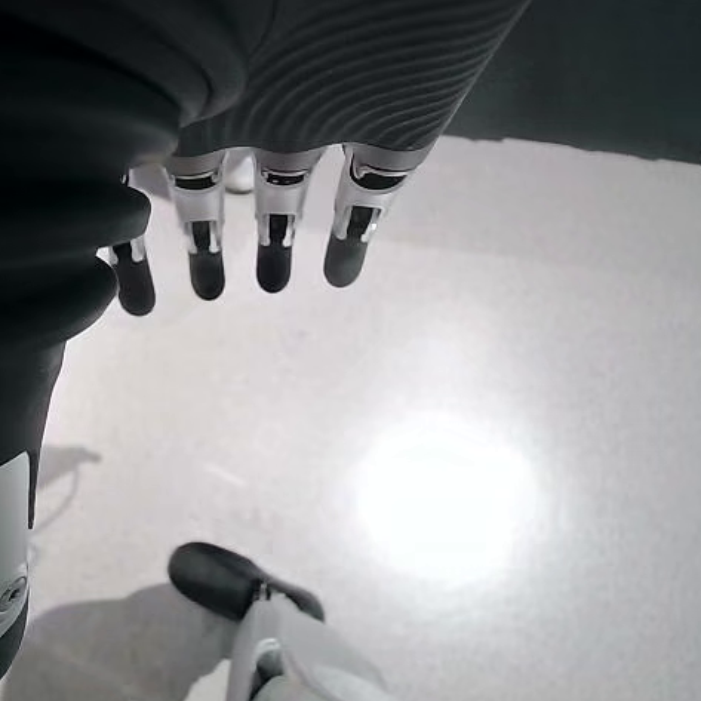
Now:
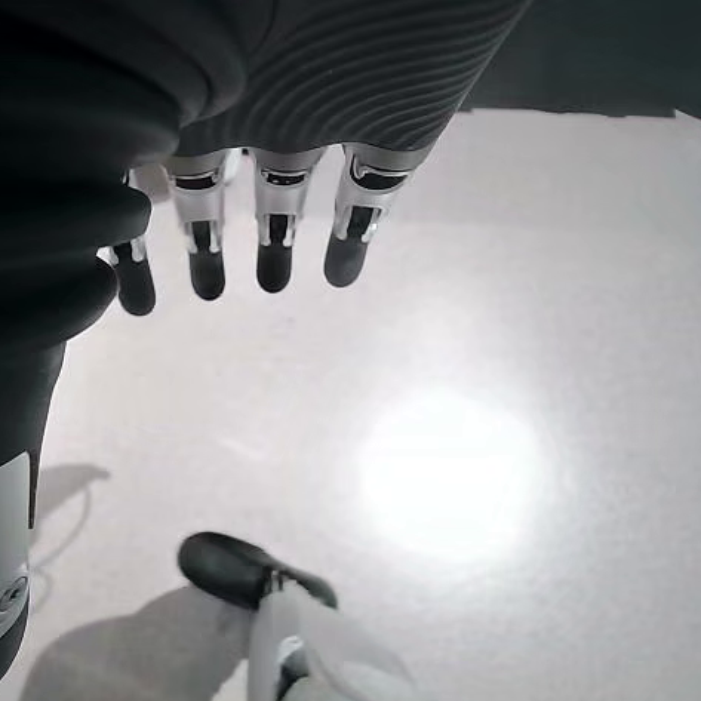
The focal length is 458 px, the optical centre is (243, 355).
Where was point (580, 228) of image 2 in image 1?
[599, 268]
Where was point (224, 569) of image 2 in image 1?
[213, 579]
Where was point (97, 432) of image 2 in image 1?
[100, 426]
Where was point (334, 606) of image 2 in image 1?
[320, 620]
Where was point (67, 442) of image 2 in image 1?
[71, 433]
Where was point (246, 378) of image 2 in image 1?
[252, 387]
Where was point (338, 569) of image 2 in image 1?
[327, 586]
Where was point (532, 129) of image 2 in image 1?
[560, 164]
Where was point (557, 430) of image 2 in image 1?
[558, 468]
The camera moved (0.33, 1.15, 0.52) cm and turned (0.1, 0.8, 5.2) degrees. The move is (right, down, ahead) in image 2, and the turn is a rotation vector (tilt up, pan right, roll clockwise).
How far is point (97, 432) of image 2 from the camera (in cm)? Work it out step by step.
Match in image 1: (100, 426)
Lens distortion: small
Corrected for the turn = (100, 426) rotated by (-0.1, -0.8, -5.2) degrees = (100, 440)
Disparity in y = 440 - 432 = 8 px, too small to triangulate
Depth by eye ≈ 58.8 cm
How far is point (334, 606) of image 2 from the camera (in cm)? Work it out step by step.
Match in image 1: (320, 620)
Lens distortion: small
Corrected for the turn = (320, 620) rotated by (-0.1, -0.8, -5.2) degrees = (337, 613)
Disparity in y = 613 - 606 = 7 px, too small to triangulate
Depth by eye ≈ 50.8 cm
